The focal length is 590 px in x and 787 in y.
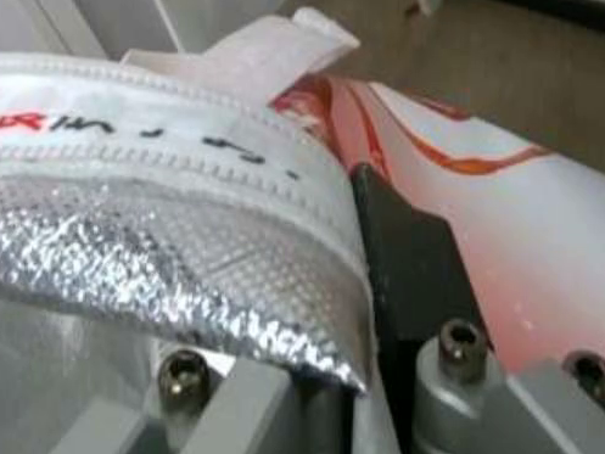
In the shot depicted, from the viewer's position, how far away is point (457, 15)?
1301mm

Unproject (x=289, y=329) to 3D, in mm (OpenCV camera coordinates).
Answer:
(-2, 12, 91)

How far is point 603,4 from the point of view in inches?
41.97

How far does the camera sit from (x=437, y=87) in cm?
122.6

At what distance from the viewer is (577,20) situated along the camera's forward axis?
112.7cm

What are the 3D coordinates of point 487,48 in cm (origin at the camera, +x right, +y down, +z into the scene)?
(38.2, -27.7, 120.9)

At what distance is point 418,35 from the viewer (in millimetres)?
1322

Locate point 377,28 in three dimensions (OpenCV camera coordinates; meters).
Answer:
(0.180, -0.357, 1.404)

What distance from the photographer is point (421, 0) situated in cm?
132.9

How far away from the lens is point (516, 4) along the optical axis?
4.017 feet

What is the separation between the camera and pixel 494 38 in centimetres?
121.3

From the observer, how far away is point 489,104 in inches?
44.92
